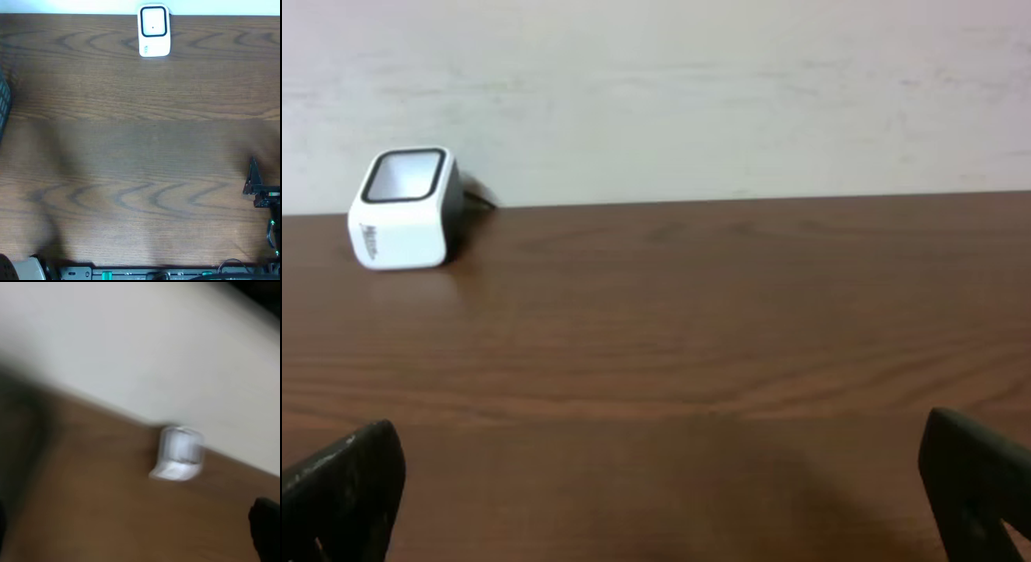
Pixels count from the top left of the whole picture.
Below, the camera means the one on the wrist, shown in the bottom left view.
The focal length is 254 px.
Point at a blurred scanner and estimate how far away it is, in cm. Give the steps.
Pixel: (177, 453)
Edges: (175, 480), (181, 426)
Size in the image = √((181 − 175)² + (480 − 426)²) = 54 px
Physical size ≈ 14.0 cm
Distance = focal length × physical size ÷ size in the image = 254 × 14.0 ÷ 54 = 65.9 cm
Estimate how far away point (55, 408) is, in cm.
61.3
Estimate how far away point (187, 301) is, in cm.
43.7
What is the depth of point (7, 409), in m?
0.552
